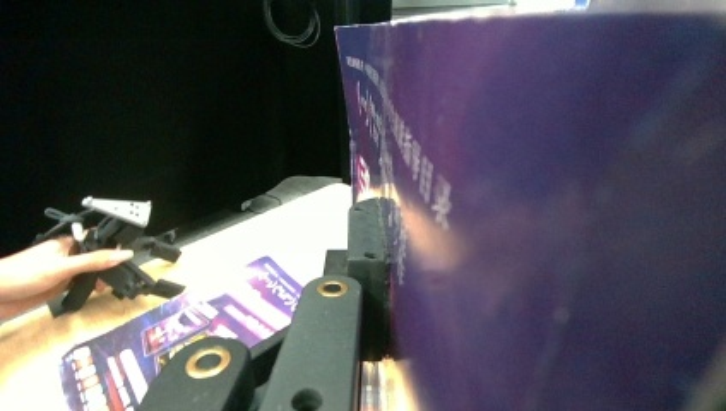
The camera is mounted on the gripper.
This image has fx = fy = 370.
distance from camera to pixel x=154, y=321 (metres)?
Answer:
0.430 meters
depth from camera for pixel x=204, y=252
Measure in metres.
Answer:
0.599 meters
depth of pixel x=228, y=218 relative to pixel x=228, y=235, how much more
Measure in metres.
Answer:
1.248 meters
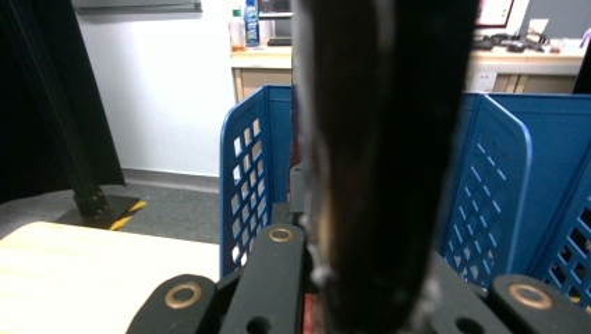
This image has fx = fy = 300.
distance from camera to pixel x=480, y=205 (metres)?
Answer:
0.204 meters
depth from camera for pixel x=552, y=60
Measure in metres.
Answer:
1.129 meters
